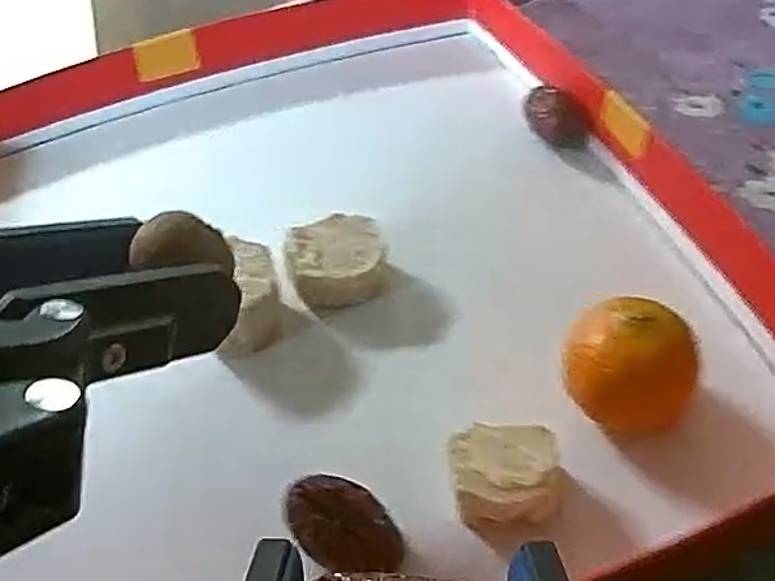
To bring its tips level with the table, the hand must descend 0.050 m.
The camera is 0.173 m above the table.
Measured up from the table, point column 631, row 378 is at 0.026 m.
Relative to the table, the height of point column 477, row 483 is 0.019 m.
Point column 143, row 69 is 0.020 m above the table.
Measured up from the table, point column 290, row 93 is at 0.000 m.
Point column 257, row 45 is 0.015 m above the table.
